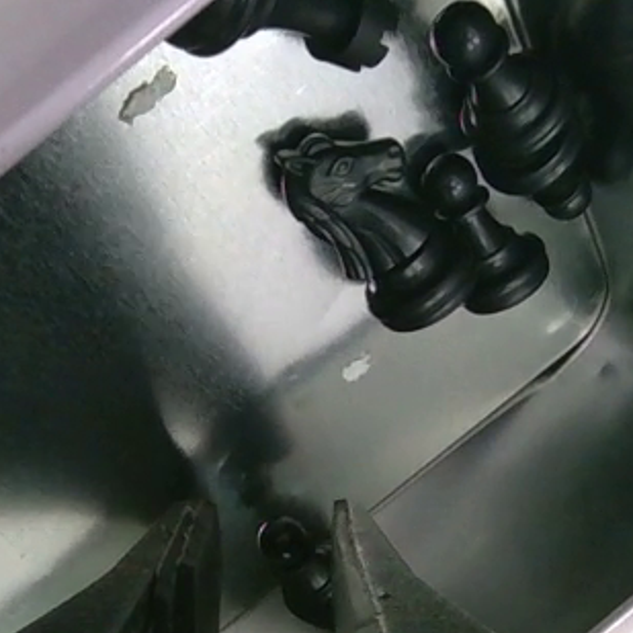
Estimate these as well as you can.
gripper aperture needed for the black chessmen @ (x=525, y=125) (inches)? 0.6
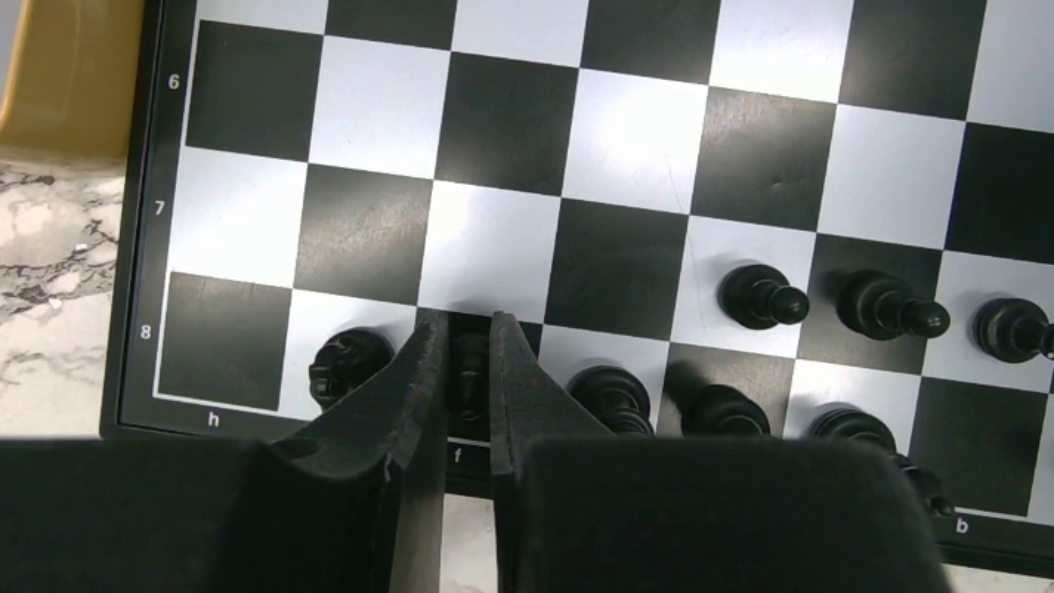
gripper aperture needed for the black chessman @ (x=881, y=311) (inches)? 0.6
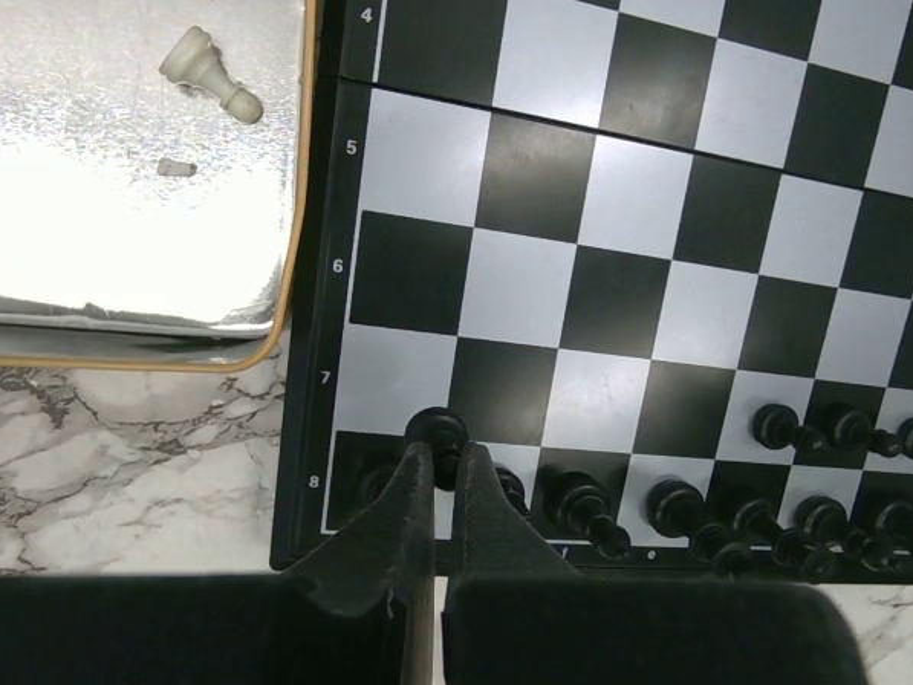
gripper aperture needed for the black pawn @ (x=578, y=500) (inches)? 0.7
